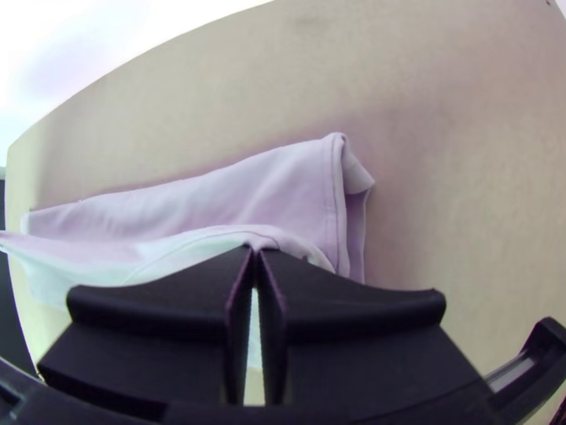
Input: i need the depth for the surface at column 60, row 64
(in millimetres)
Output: 252 millimetres.
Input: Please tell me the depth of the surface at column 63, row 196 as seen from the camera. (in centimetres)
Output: 31.9 centimetres.
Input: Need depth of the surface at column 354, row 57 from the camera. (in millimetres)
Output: 183 millimetres.
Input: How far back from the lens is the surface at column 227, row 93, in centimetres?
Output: 21.9 centimetres.
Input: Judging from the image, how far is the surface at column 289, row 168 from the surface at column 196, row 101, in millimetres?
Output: 126 millimetres.
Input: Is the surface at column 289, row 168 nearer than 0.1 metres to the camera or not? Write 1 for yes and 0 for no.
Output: 0
